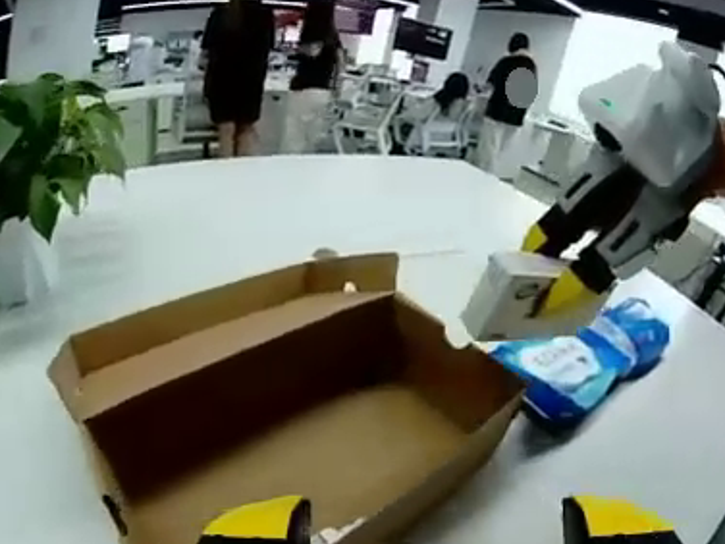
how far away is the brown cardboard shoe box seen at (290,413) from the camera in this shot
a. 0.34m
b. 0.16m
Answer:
a
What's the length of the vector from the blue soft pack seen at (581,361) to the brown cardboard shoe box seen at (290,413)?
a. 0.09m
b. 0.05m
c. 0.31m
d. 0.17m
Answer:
c
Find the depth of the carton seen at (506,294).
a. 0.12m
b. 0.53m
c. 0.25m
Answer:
c
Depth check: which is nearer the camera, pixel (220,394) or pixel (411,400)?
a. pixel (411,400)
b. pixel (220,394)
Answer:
b
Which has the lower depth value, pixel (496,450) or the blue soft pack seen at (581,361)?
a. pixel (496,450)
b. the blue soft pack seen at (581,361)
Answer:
a
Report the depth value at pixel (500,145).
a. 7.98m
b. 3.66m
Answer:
b
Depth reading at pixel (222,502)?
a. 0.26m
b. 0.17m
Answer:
a
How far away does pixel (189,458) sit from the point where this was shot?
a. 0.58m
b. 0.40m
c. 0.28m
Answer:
c
